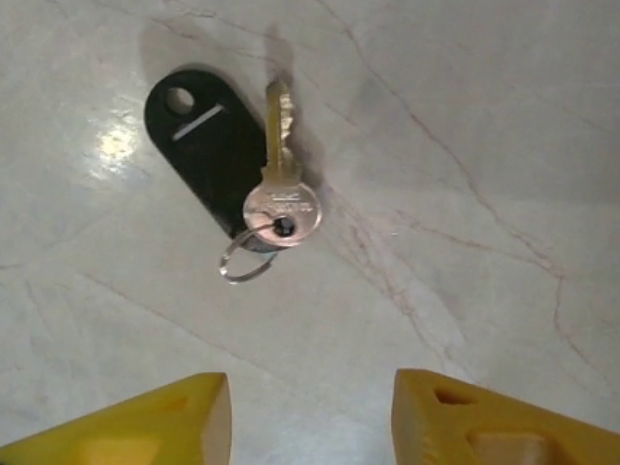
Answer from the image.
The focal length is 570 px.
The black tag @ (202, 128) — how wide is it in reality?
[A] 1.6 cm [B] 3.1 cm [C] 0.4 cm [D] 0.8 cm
B
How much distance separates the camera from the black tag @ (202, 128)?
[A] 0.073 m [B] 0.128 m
B
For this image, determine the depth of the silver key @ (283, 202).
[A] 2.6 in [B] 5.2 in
B
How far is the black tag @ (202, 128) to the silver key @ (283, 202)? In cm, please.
2.5 cm
